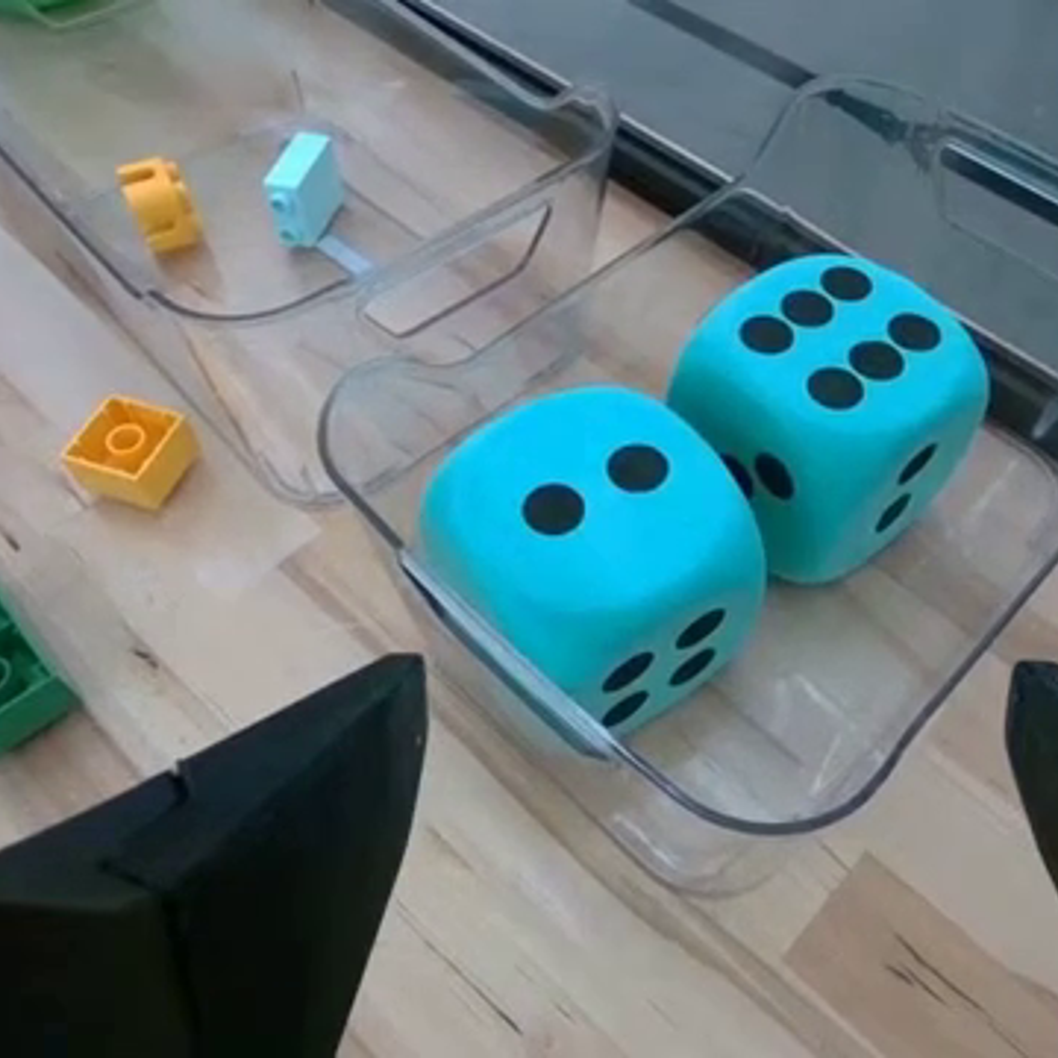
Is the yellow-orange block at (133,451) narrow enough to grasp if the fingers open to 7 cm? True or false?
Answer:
true
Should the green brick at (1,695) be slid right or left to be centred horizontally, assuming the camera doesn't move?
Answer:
right
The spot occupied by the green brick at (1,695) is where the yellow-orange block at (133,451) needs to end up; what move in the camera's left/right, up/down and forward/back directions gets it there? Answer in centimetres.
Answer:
left: 1.4, then down: 7.9, then back: 5.2
